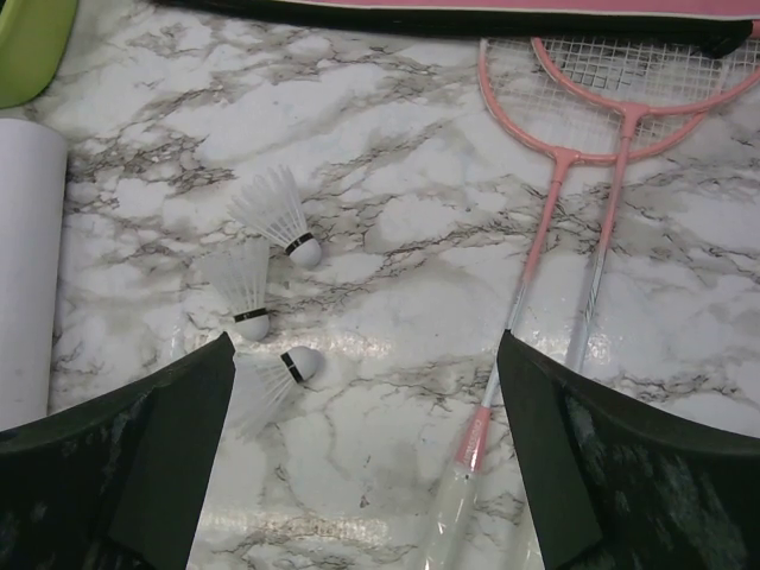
Suppose two grippers wait at opposite side edges of the image. Which one, left or right, has the longer reach to the white tube at (32, 151)?
A) right
B) left
Answer: A)
If the white tube at (32, 151) tows the white shuttlecock at (267, 207) behind it, which way is the pair heading in the image, right or left?
A) right
B) left
Answer: B)
